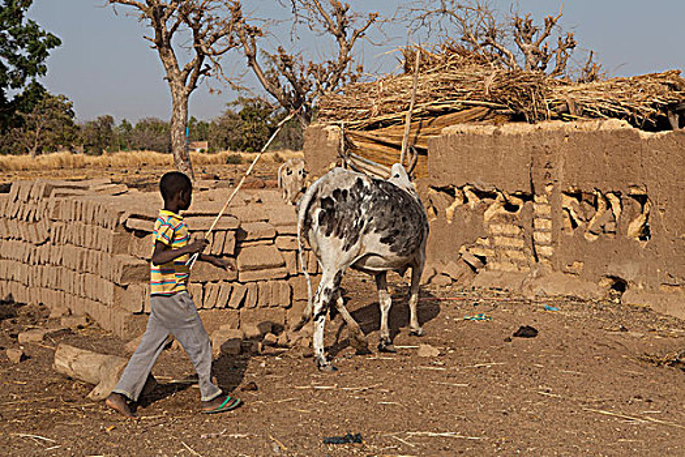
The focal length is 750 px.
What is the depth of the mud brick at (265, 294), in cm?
817.2
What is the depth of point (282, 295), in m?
8.242
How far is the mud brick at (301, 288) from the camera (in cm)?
836.7
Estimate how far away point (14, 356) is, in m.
7.062
